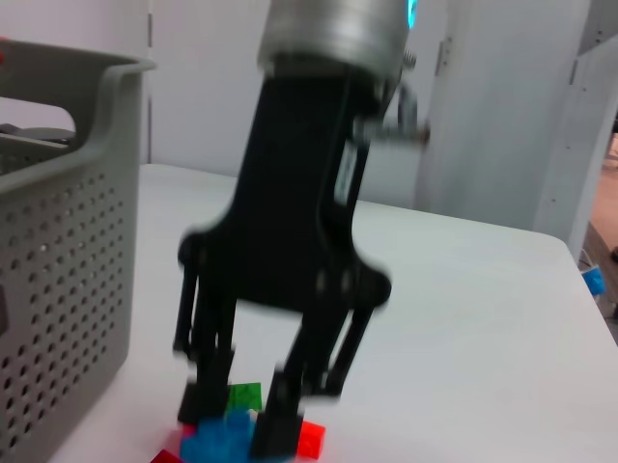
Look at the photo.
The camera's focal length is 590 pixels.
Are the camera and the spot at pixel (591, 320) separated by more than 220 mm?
Yes
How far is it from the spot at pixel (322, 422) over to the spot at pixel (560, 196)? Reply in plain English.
A string stretched from the spot at pixel (322, 422) to the spot at pixel (560, 196) would measure 1440 mm.
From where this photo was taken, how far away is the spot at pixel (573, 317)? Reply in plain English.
The spot at pixel (573, 317) lies at roughly 533 mm from the camera.
